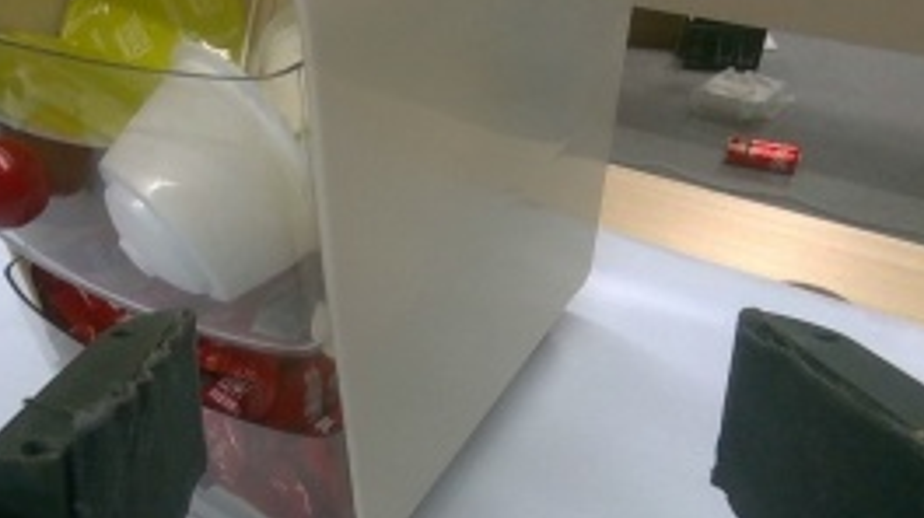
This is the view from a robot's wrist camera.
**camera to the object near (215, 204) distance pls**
approx. 14.3 centimeters

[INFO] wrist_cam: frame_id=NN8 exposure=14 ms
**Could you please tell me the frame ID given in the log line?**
The frame ID in the log line is NN8.

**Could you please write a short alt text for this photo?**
Dark gripper fingers in front of a pale upright panel, with clear bins of colourful items to its left.

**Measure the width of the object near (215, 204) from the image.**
approx. 3.8 centimeters

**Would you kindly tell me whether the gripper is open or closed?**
The gripper is open, with a wide gap between its two dark fingers.

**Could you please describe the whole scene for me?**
A pale upright panel stands in the middle on a white surface, with clear bins to its left holding a white container and some yellow-green and red items. To the right, beyond a light wooden strip, a red cylindrical object, a clear crumpled-looking item and a dark object rest on a grey surface. Two dark gripper fingers reach in from the lower corners.

